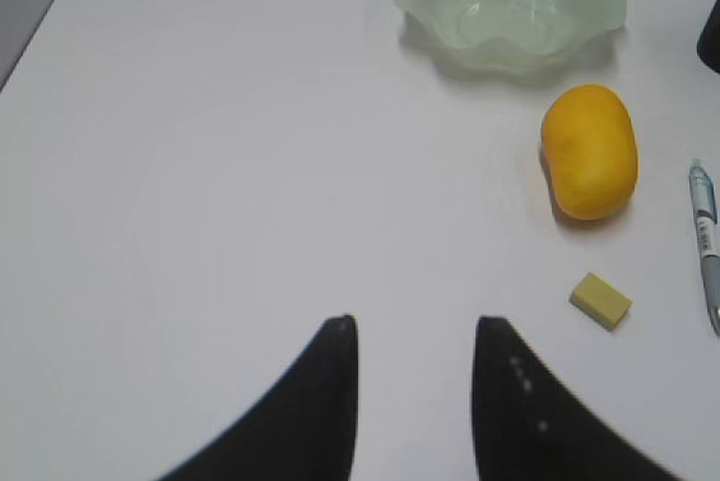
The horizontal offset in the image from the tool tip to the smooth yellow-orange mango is 124 mm right.
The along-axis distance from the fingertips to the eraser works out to 244 mm.
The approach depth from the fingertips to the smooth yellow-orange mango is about 317 mm.
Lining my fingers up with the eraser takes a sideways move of 120 mm right.
